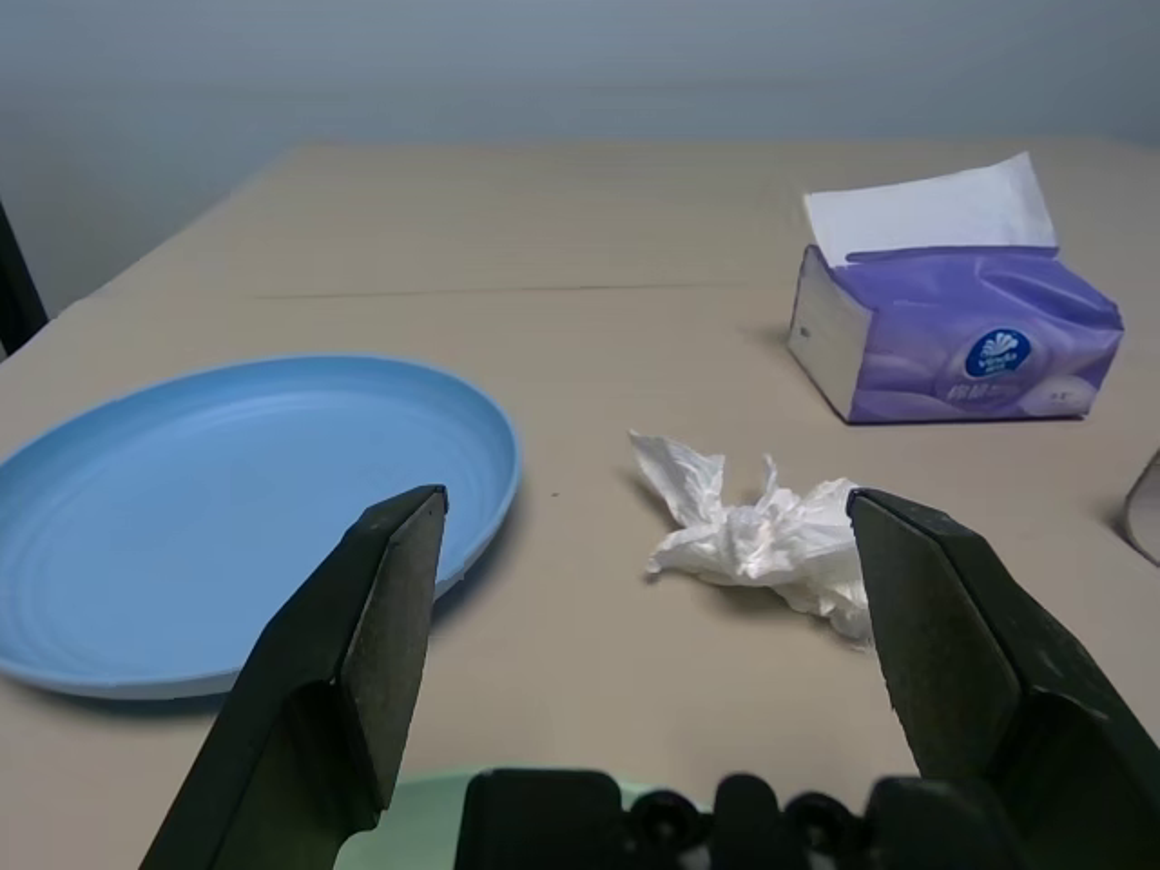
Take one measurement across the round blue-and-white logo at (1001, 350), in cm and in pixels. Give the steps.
Actual span ≈ 2.8 cm
Edges: (967, 359), (1030, 343)
Span in the image = √((1030 − 967)² + (359 − 343)²) = 65 px
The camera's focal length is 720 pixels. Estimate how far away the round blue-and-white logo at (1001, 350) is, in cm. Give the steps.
Depth = focal length × actual span / span in the image = 720 × 2.8 / 65 = 31.0 cm
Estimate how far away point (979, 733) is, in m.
0.079
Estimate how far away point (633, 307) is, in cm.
45.1
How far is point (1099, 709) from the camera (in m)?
0.069
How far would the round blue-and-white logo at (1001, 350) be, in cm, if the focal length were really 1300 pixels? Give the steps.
Depth = focal length × actual span / span in the image = 1300 × 2.8 / 65 = 56.0 cm
